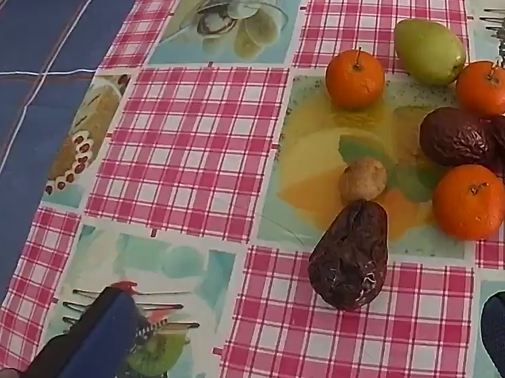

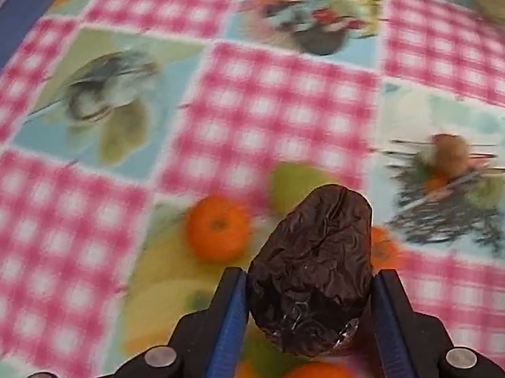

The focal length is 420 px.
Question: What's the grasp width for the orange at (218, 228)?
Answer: 4 cm

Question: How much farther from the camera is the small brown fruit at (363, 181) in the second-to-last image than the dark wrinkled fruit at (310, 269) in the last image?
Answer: 9 cm

